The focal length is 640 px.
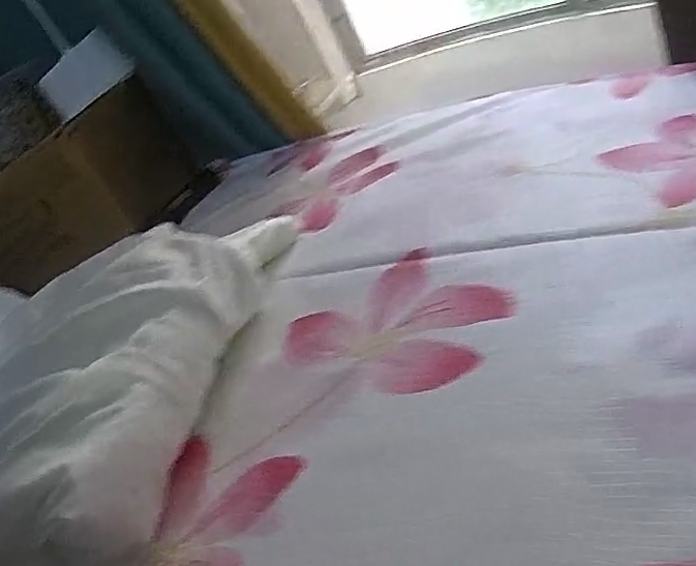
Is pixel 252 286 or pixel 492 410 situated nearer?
pixel 492 410

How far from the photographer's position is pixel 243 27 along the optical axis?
492mm

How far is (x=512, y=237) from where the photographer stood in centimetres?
27.8

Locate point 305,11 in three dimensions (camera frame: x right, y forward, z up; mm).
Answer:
(-171, 1914, 870)

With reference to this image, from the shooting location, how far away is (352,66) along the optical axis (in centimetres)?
207.6

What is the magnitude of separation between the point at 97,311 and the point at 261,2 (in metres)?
1.87

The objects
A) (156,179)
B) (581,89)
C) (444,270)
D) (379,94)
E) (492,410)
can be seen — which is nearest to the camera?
(492,410)

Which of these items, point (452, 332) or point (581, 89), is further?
point (581, 89)

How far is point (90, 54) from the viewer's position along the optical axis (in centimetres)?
60.6

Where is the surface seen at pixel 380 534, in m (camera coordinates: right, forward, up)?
(0.008, 0.175, -0.072)

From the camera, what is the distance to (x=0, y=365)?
307 millimetres

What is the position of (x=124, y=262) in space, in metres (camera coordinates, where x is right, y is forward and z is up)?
(-0.115, 0.314, 0.015)

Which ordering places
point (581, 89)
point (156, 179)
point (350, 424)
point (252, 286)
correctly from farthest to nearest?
point (156, 179) → point (581, 89) → point (252, 286) → point (350, 424)

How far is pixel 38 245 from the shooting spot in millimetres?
547

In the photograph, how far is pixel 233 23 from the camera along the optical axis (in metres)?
0.49

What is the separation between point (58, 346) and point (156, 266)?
0.06 m

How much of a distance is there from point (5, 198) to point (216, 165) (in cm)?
20.8

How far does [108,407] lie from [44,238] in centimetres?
37.3

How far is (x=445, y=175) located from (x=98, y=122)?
32.9 centimetres

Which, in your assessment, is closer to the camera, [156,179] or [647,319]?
[647,319]

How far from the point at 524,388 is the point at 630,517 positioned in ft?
0.21

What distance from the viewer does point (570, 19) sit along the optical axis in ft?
5.53

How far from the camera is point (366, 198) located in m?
0.39
